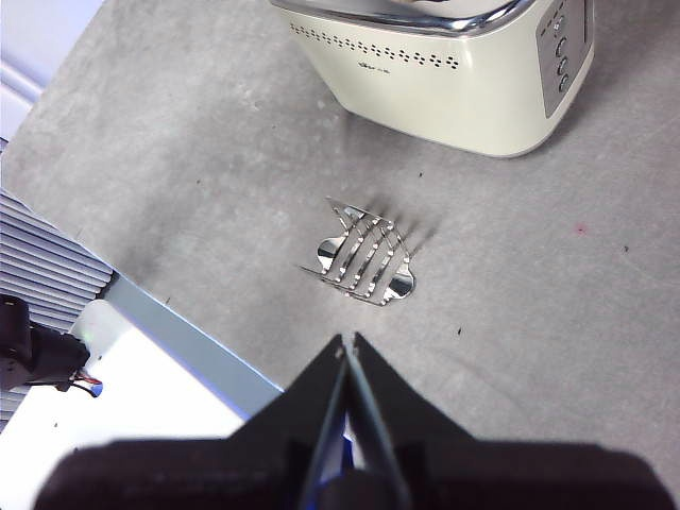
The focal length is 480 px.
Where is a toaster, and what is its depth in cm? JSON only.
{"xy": [480, 77], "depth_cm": 34.0}
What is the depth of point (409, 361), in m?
0.427
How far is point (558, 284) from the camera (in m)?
0.398
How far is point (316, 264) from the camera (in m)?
0.505
